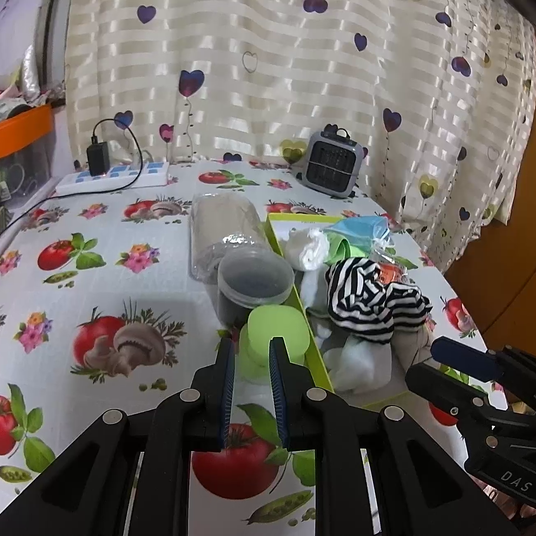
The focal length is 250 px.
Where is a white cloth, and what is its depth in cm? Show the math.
Position in the image: (306, 248)
Endpoints: (304, 228), (308, 271)
Size in the image = √((308 − 304)² + (271 − 228)²) = 43 px
Real size ≈ 4.2 cm
Depth = focal length × real size / size in the image = 250 × 4.2 / 43 = 24.4 cm
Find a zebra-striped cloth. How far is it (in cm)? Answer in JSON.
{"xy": [363, 306], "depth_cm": 20.8}
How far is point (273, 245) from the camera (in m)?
0.319
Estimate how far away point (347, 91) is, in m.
0.461
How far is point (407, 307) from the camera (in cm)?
21.3
